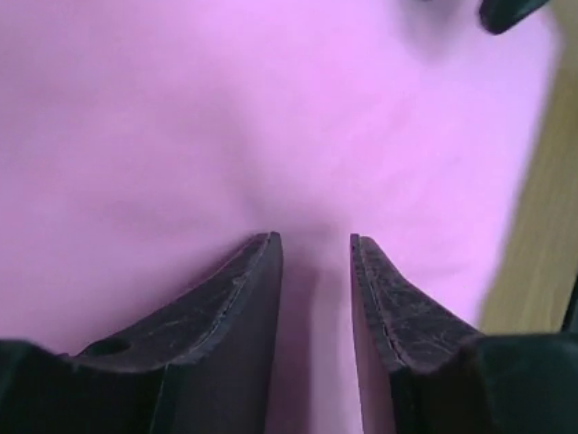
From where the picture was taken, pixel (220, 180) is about 14.4 centimeters away.
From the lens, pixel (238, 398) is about 9.3 centimeters away.
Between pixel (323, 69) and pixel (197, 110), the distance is 4.5 centimeters.
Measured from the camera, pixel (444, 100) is 21.0 centimeters away.
